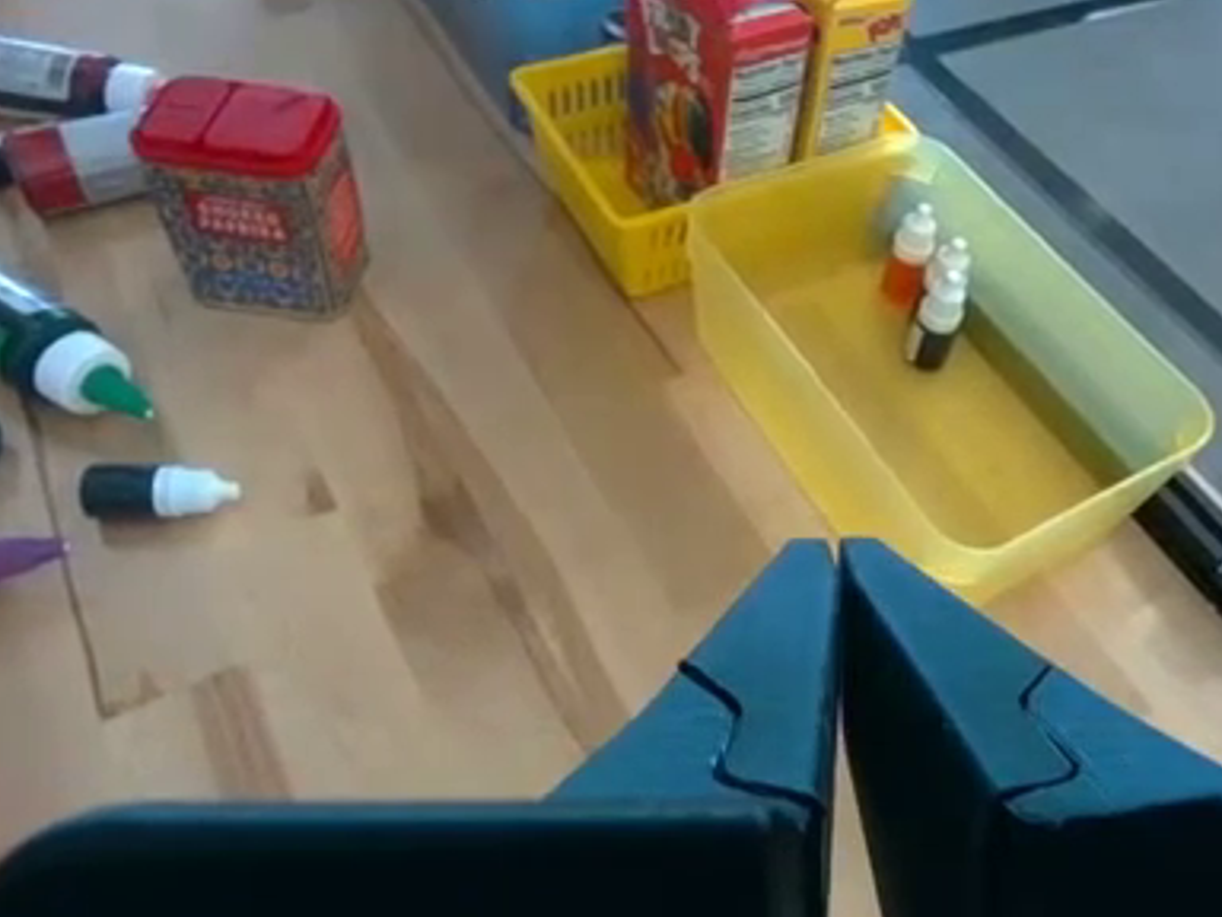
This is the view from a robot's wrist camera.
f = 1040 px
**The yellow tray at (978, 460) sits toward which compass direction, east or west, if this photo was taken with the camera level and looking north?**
East

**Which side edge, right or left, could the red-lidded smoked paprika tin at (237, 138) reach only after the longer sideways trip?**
Right

